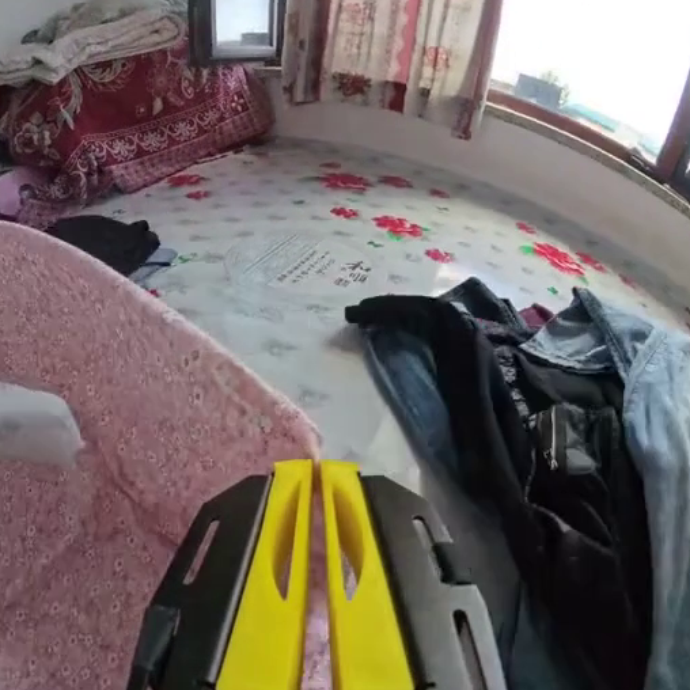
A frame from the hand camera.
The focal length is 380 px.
(1) Which is closer to the camera if you compare the surface at (120, 630) and the surface at (338, 283)? Reply in plain English.
Solution: Checking the surface at (120, 630) against the surface at (338, 283), the one with less depth is the surface at (120, 630).
(2) Which is closer to the camera if you compare the flowered bed sheet at (298, 256) and the surface at (357, 349)? Reply in plain English.
Solution: Checking the flowered bed sheet at (298, 256) against the surface at (357, 349), the one with less depth is the surface at (357, 349).
(3) Which is closer to the camera if you compare the surface at (371, 682) and the surface at (336, 307)? Reply in plain English.
Solution: Checking the surface at (371, 682) against the surface at (336, 307), the one with less depth is the surface at (371, 682).
(4) Which is closer to the camera if you compare the surface at (234, 190) and the surface at (482, 465)? Reply in plain English.
Solution: Checking the surface at (234, 190) against the surface at (482, 465), the one with less depth is the surface at (482, 465).
(5) Taking depth into account, what's the distance between the surface at (338, 283) and the flowered bed sheet at (298, 256)? Reply in plain English.
Solution: Measured in 3D, the distance from the surface at (338, 283) to the flowered bed sheet at (298, 256) is 12.9 cm.
